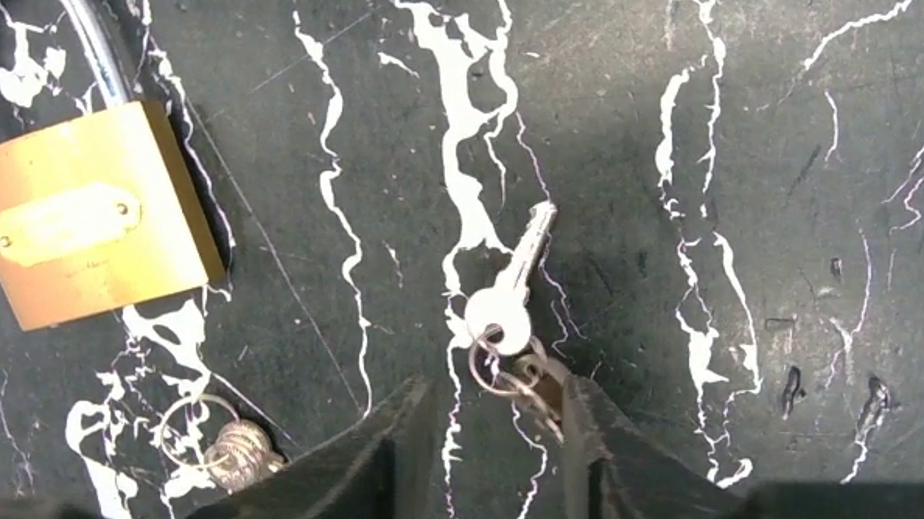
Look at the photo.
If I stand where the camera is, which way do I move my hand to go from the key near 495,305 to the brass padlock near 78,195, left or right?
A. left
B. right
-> A. left
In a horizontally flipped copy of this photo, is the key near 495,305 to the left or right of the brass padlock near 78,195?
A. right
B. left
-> B. left
